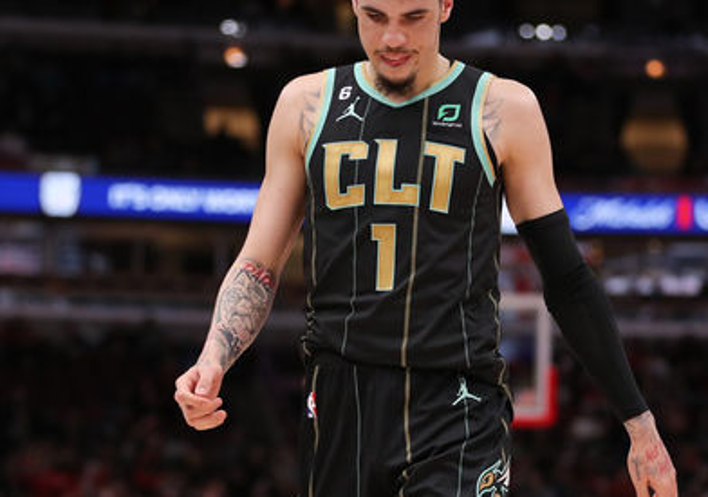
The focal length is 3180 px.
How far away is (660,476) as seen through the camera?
28.0ft

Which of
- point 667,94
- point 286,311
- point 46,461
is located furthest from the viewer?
point 667,94

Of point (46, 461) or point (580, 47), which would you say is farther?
point (580, 47)

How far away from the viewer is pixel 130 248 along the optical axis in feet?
214

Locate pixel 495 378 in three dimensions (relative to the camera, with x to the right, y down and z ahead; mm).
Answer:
(388, 356, 8678)

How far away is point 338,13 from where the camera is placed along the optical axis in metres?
72.6

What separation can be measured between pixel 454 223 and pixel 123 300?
5282 cm

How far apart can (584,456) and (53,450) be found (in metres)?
9.23

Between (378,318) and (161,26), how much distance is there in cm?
5882

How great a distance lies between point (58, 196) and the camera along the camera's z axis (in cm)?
5752

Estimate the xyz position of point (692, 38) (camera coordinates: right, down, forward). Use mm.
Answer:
(7203, -4458, 67461)

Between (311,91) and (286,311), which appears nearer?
(311,91)

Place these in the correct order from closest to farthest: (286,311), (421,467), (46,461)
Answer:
(421,467) → (46,461) → (286,311)

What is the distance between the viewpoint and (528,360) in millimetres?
49936

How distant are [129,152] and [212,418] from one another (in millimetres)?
52593

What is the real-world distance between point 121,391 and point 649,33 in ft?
50.5

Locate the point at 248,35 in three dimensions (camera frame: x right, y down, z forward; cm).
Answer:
(-220, -444, 6624)

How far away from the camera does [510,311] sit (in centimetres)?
4071

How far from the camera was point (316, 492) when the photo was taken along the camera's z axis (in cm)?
854

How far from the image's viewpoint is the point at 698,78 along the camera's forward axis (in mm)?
72255

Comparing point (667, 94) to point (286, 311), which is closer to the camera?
point (286, 311)

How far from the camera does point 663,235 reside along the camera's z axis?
194 ft

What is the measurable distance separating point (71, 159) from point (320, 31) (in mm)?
11146
